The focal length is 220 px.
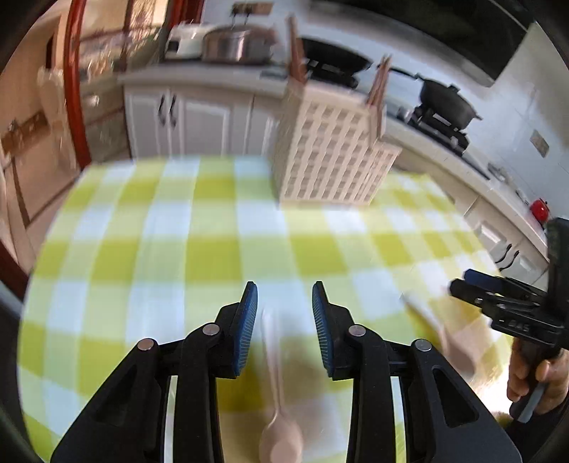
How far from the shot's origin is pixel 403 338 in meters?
0.187

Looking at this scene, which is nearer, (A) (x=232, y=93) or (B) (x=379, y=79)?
(B) (x=379, y=79)

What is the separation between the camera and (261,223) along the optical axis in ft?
0.843

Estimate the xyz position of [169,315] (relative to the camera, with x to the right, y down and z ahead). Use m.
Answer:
(-0.101, 0.069, 0.162)

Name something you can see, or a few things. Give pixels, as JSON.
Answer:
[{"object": "silver rice cooker", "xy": [234, 46]}]

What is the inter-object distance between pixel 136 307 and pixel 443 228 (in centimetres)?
48.9

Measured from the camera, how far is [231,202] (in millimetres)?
270

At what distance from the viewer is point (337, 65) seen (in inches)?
22.15

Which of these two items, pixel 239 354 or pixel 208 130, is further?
pixel 208 130

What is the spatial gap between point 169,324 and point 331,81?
2.640 feet

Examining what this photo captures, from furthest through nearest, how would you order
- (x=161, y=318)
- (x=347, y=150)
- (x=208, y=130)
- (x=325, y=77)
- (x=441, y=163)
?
(x=208, y=130) > (x=325, y=77) > (x=441, y=163) > (x=347, y=150) > (x=161, y=318)

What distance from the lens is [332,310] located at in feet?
0.315

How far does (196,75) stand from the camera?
1.730 ft

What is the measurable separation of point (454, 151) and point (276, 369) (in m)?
0.718

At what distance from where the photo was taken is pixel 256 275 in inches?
8.20

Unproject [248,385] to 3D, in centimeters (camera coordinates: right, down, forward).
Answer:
(-3.0, 11.6, 13.9)

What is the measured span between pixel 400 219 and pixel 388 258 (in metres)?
0.102

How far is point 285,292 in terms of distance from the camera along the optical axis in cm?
20.2
